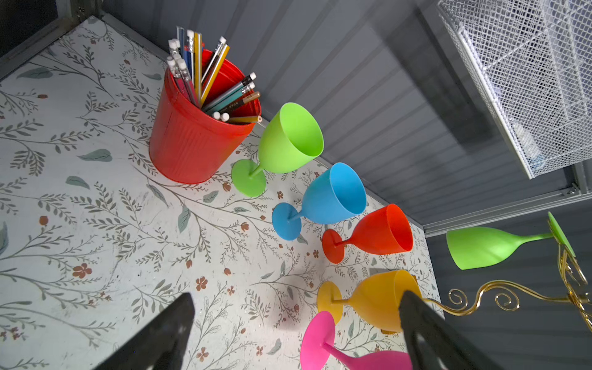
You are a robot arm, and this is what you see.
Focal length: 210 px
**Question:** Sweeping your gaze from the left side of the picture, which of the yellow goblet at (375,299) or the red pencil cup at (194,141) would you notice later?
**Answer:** The yellow goblet

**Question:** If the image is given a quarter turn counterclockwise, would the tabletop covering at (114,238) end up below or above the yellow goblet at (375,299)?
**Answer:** Below

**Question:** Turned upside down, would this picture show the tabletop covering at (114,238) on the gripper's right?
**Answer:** Yes

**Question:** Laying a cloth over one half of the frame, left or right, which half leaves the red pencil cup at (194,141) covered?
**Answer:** Left

